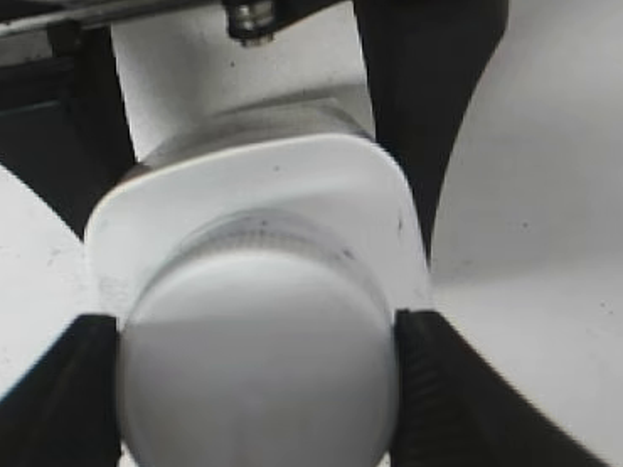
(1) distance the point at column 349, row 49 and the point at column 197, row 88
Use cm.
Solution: 4.4 cm.
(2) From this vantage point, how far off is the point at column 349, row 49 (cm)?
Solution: 22.7 cm.
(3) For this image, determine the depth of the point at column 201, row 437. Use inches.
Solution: 4.5 in.
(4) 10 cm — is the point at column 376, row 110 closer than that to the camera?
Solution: No.
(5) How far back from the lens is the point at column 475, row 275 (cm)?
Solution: 24.0 cm.
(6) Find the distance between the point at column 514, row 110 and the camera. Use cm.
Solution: 23.2 cm.
